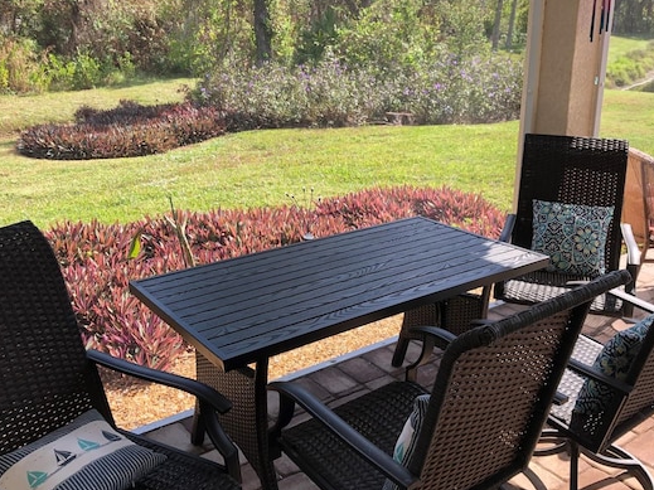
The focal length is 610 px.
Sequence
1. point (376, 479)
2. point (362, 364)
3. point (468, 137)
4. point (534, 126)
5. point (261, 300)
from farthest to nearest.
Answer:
1. point (468, 137)
2. point (534, 126)
3. point (362, 364)
4. point (261, 300)
5. point (376, 479)

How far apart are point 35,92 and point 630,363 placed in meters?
3.04

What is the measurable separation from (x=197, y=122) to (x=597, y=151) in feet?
7.63

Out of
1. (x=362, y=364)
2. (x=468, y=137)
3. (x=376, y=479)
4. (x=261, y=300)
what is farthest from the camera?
(x=468, y=137)

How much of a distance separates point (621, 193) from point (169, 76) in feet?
8.63

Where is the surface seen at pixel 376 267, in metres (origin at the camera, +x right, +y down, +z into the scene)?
(0.19, 0.09, 2.43)

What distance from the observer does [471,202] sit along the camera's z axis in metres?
4.70

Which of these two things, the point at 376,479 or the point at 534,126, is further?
the point at 534,126

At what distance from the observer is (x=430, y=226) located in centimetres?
296

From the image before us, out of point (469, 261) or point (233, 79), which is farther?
point (233, 79)

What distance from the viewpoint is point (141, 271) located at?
11.4 feet

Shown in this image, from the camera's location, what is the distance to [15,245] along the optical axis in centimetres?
186

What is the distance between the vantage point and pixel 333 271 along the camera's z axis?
240 centimetres

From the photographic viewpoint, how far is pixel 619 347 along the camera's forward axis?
1.79m

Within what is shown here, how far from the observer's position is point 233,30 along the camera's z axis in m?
3.75

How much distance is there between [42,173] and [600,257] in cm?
300

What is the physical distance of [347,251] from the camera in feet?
8.59

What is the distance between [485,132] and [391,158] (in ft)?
2.59

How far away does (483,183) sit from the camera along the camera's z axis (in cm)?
469

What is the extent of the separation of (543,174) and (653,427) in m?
1.48

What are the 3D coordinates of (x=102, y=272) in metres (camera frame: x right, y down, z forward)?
(-1.22, 0.15, 3.36)

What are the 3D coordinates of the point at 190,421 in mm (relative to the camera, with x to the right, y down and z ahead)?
(-589, 763, 2691)

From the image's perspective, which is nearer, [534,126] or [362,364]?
[362,364]
